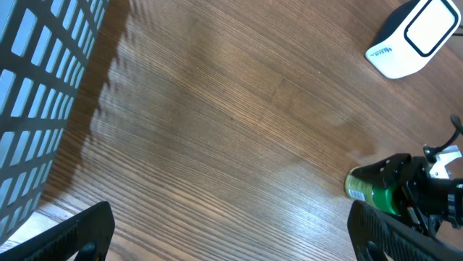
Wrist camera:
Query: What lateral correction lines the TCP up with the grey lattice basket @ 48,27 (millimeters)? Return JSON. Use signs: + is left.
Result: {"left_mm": 123}
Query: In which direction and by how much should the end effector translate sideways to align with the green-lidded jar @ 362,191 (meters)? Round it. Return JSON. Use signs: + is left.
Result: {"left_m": -0.21}
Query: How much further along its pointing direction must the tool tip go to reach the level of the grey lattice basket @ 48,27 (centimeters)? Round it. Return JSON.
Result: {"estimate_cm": 10}
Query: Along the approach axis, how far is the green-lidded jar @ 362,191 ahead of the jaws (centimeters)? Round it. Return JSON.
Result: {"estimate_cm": 23}
